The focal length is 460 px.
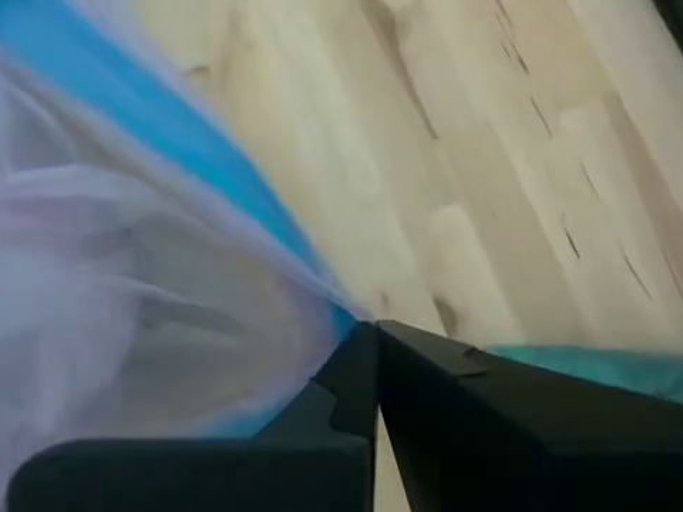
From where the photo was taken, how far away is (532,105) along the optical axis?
1.077ft

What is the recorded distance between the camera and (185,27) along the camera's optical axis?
1.166 feet

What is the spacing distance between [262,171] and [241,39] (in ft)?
0.357

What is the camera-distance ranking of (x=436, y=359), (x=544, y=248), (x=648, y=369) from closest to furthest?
(x=436, y=359) → (x=648, y=369) → (x=544, y=248)

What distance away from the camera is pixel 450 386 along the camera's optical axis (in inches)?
2.70

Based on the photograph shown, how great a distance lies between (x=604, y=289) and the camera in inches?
12.02

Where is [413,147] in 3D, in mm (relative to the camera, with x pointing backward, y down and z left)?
(-329, -78, -51)

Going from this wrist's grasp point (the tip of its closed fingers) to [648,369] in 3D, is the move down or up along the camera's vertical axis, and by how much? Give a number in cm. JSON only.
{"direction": "down", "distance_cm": 4.7}

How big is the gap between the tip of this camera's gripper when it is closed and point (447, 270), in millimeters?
215

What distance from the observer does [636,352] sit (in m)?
0.294

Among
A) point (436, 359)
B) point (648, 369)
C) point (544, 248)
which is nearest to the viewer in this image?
point (436, 359)

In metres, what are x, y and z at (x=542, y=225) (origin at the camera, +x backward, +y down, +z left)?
(-0.315, -0.021, -0.136)

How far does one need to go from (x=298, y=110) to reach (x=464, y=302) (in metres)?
0.182

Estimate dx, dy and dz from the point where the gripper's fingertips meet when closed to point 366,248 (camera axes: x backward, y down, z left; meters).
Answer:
(-0.211, -0.025, -0.009)

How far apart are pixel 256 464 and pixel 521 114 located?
0.341 meters

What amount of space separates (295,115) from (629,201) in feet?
0.785

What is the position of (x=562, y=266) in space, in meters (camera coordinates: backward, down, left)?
(-0.310, 0.007, -0.147)

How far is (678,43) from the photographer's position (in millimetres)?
328

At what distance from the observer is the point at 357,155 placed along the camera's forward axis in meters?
0.331

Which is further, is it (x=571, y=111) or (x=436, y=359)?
(x=571, y=111)

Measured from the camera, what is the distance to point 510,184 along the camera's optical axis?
321mm

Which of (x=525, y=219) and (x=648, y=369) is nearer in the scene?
(x=648, y=369)

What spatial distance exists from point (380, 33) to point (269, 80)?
0.090 meters

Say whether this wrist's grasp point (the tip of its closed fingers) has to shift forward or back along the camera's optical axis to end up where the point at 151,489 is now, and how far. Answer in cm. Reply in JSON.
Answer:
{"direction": "back", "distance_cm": 7.4}

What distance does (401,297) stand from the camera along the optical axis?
12.33 inches

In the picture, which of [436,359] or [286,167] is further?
[286,167]

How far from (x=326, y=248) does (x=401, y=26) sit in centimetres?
17.7
